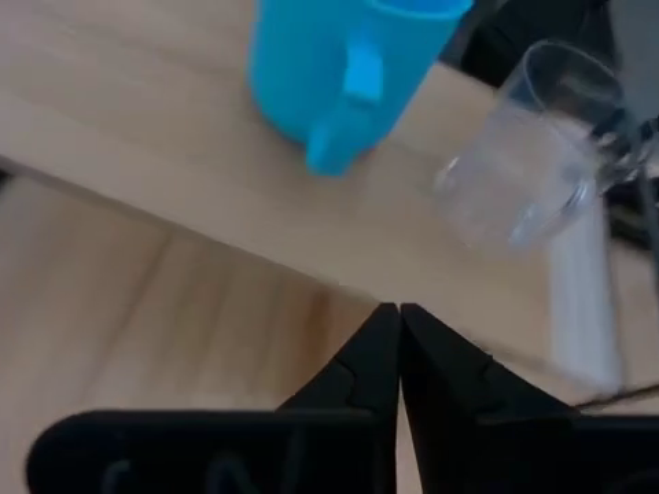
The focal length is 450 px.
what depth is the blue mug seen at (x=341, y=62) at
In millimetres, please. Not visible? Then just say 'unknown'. Approx. 171 millimeters
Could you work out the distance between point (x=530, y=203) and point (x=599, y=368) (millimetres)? Approx. 94 millimeters
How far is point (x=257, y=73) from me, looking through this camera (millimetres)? Approx. 206 millimeters
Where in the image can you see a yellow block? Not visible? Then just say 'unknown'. unknown
